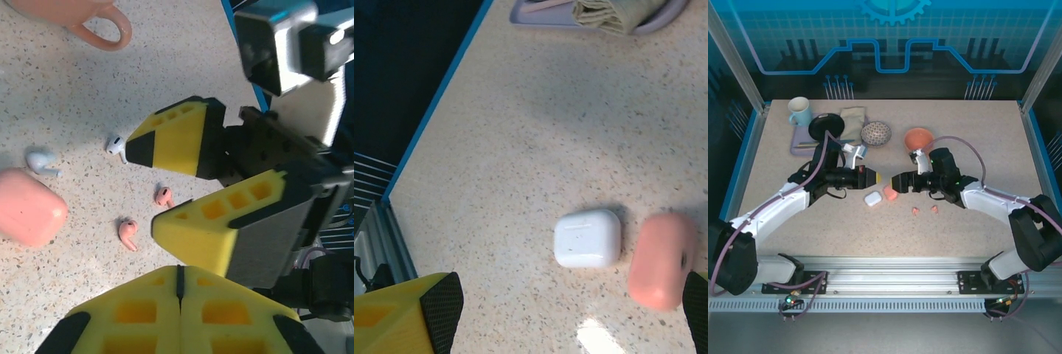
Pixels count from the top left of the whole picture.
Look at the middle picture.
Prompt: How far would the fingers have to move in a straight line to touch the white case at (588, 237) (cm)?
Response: 12.5 centimetres away.

